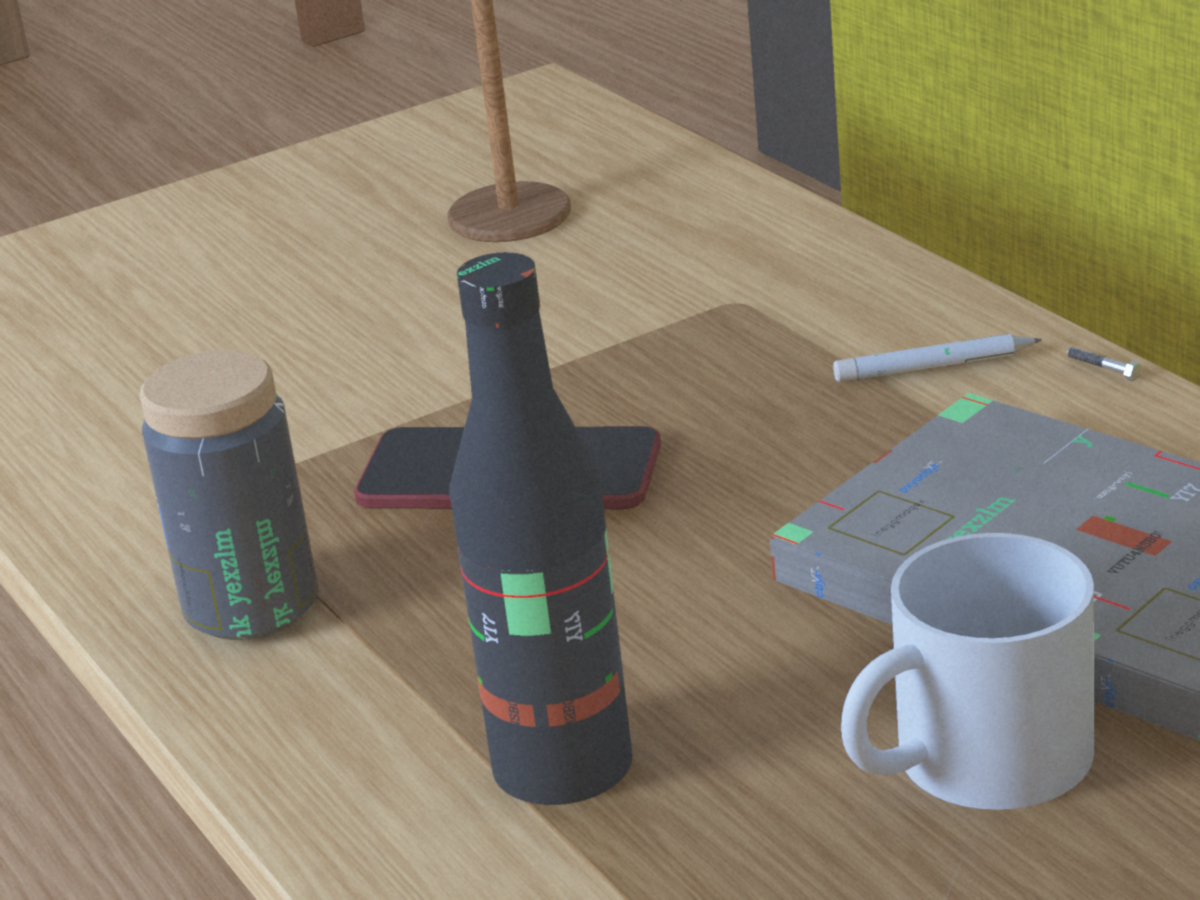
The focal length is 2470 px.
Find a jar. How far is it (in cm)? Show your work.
Location: (228, 494)
Edge pixels: (198, 353), (260, 636)
Span in pixels = sqrt((260 - 198)**2 + (636 - 353)**2) = 290 px
True span ~ 13.3 cm
Distance from the camera = focal length * true span / span in pixels = 2470 * 13.3 / 290 = 113.3 cm
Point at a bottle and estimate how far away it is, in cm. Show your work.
Location: (534, 556)
Edge pixels: (456, 537), (604, 519)
Span in pixels = sqrt((604 - 456)**2 + (537 - 519)**2) = 149 px
True span ~ 5.9 cm
Distance from the camera = focal length * true span / span in pixels = 2470 * 5.9 / 149 = 97.8 cm
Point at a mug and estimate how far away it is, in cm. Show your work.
Location: (985, 690)
Edge pixels: (967, 535), (967, 806)
Span in pixels = 806 - 535 = 271 px
True span ~ 11.1 cm
Distance from the camera = focal length * true span / span in pixels = 2470 * 11.1 / 271 = 101.2 cm
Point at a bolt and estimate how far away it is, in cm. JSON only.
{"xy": [1107, 363], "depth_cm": 129.3}
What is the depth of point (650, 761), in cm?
104.1
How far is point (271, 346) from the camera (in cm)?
142.4
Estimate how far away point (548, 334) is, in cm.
140.2
